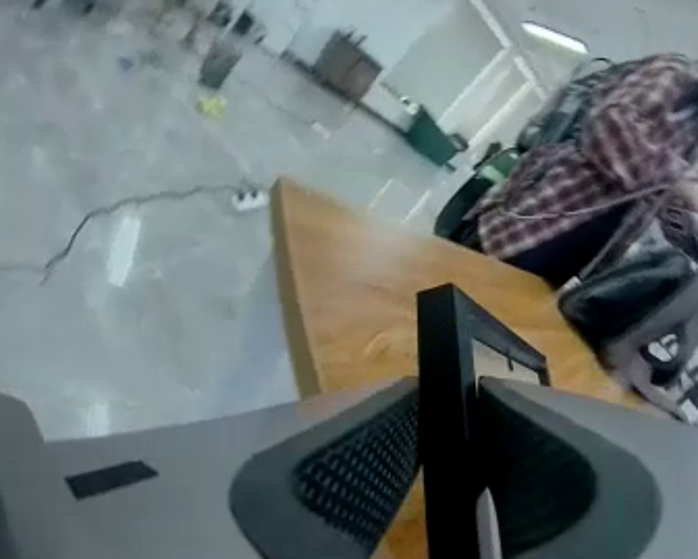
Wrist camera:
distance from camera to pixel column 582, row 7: 186.7 cm
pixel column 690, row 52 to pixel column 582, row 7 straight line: 128.0 cm
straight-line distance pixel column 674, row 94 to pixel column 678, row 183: 19.8 cm
